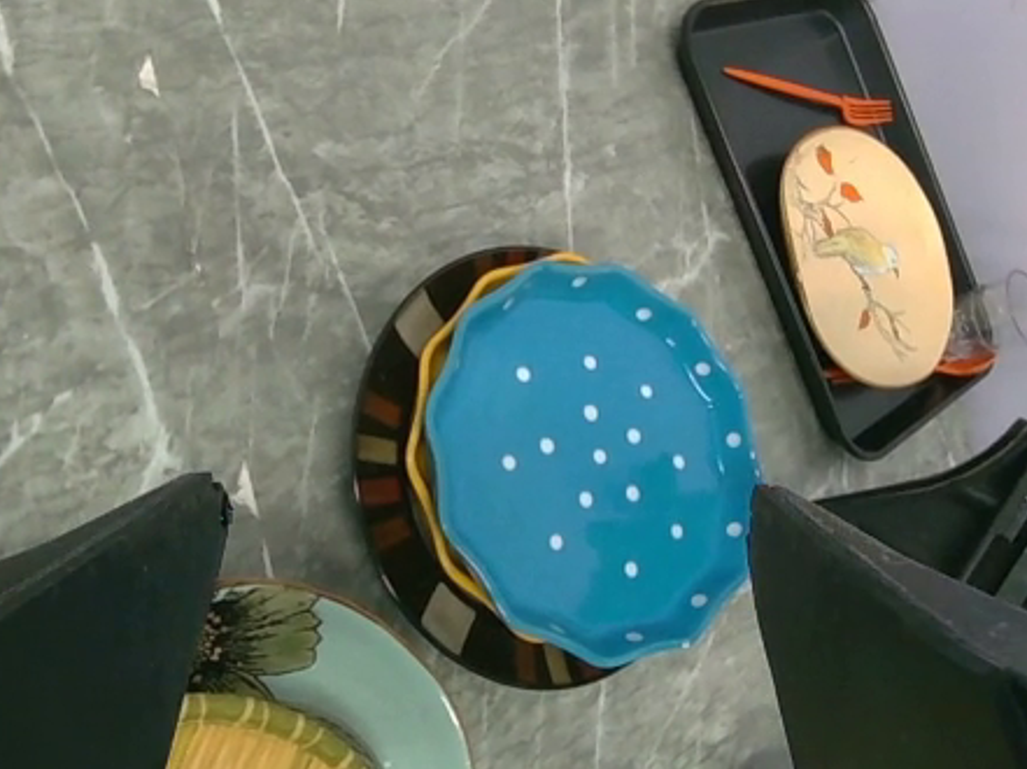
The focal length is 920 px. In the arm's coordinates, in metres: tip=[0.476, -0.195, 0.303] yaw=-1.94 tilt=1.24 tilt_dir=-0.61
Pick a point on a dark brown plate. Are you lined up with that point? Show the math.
Dark brown plate: pixel (448, 618)
Where the gripper would land if lowered straight down: (124, 590)
Offset right in the image ≈ 0.136 m
Offset up in the image ≈ -0.007 m
Image right, in the arm's axes = (cos(yaw), sin(yaw)) = (cos(-1.94), sin(-1.94)) = (-0.361, -0.933)
Image up, in the arm's axes = (-sin(yaw), cos(yaw)) = (0.933, -0.361)
Move = offset right × image right + offset up × image up = 0.136 × (-0.361, -0.933) + (-0.007) × (0.933, -0.361) = (-0.056, -0.124) m
Target = tip + move = (0.476, -0.195) + (-0.056, -0.124) = (0.420, -0.319) m
Length of the move = √((-0.056)² + (-0.124)²) = 0.136 m
Lined up (within 0.02 m)? 0.136 ≥ 0.02, so no
